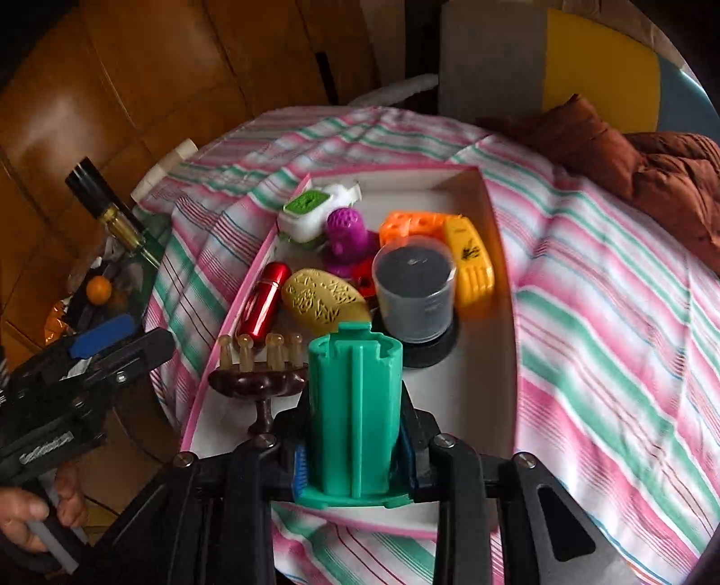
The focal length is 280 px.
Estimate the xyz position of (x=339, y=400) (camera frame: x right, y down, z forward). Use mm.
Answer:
(-4, 25, 78)

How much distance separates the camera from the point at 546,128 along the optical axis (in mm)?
234

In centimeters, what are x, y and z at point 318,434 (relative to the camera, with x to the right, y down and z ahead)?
(-1.1, 3.7, 8.1)

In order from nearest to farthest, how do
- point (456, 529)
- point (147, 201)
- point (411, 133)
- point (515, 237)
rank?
point (456, 529), point (515, 237), point (411, 133), point (147, 201)

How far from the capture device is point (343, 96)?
951 millimetres

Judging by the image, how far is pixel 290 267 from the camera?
0.24 m

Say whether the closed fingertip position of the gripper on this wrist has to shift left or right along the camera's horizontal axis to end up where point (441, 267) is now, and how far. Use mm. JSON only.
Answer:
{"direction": "right", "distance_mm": 40}

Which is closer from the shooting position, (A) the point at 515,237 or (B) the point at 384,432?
(B) the point at 384,432

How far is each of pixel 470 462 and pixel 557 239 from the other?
0.23 metres

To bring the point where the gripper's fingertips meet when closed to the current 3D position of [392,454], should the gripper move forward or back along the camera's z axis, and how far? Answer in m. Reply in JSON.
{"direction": "back", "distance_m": 0.048}

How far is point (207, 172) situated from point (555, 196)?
61.9 centimetres

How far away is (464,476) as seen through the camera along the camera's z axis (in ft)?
0.20

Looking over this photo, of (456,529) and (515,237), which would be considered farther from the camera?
(515,237)

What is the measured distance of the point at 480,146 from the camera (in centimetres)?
29.4

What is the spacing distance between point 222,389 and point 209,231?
0.893 ft

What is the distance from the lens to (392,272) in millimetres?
132

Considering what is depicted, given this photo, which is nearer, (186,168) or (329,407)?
(329,407)

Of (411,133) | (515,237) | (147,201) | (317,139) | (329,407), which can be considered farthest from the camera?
(147,201)

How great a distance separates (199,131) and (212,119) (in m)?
0.07

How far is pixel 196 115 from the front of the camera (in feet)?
2.04

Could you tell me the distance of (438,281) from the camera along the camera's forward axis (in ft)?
0.40

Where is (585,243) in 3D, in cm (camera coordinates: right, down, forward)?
(21.9, -6.7, 18.7)

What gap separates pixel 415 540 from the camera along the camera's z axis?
113 millimetres

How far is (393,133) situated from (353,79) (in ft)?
3.22

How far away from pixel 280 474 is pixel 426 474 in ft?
0.14

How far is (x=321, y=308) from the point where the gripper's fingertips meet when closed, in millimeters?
63

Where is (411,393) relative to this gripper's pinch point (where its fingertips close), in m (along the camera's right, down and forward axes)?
(0.033, 0.012, 0.031)
